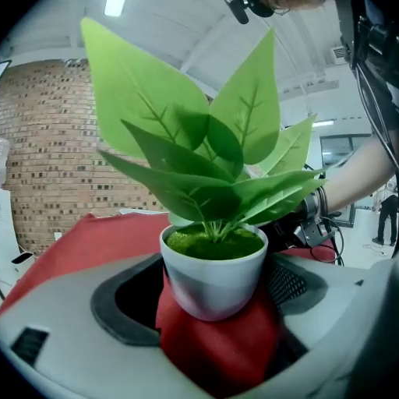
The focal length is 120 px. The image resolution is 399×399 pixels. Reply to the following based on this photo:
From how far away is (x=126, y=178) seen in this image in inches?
52.22

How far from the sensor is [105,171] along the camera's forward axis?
3.912 feet

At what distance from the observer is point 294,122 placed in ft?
8.907

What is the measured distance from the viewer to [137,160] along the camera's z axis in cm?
137.6

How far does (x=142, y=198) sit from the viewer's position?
4.804ft

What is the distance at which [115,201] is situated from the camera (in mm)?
1289

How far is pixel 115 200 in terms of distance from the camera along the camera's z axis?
4.224 feet

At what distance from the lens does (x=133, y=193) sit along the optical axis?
139.2 centimetres

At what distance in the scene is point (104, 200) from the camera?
1.214 metres
